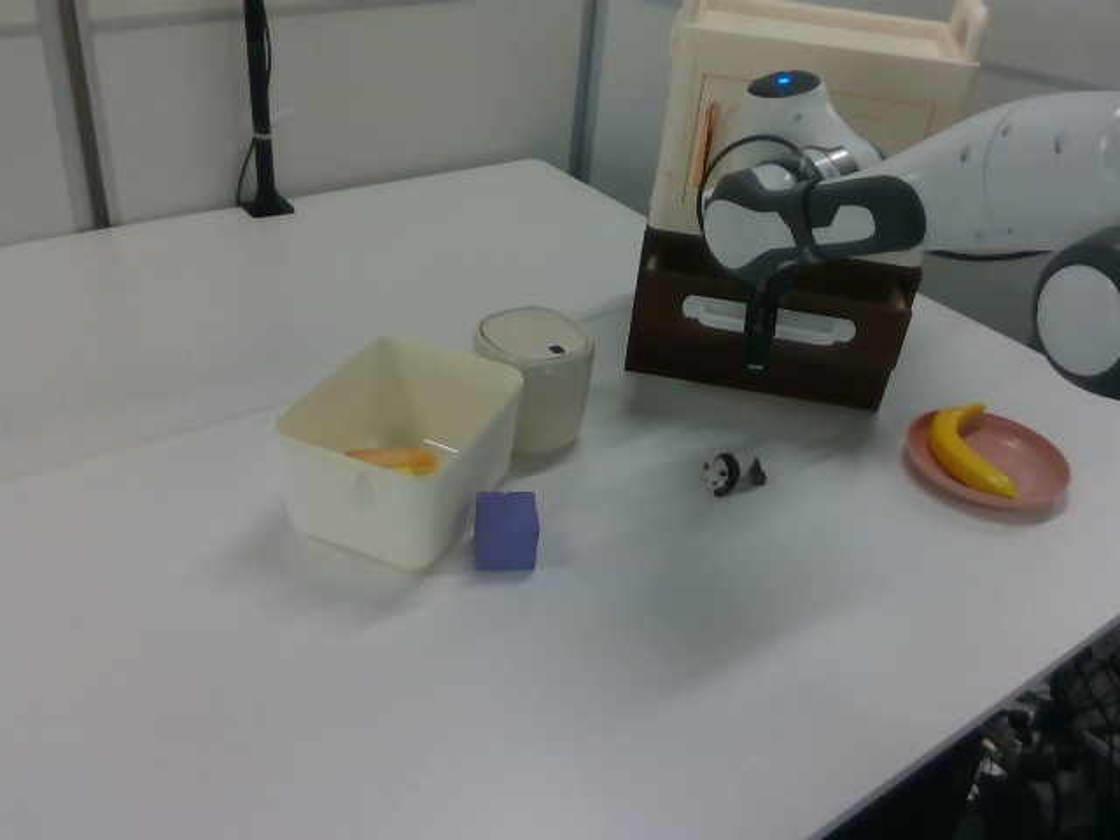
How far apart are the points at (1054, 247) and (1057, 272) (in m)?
0.11
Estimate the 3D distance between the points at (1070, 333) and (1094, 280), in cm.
3.4
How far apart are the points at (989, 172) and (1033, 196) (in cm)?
4.1
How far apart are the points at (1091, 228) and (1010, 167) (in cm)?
6.8
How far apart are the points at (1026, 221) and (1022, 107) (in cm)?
8.2
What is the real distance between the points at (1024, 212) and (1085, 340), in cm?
13.9
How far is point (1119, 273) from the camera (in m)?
0.61
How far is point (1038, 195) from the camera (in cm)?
71.1
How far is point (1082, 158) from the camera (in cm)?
68.0
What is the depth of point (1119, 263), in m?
0.61
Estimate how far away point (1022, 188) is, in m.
0.72
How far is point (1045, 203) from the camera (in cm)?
71.0
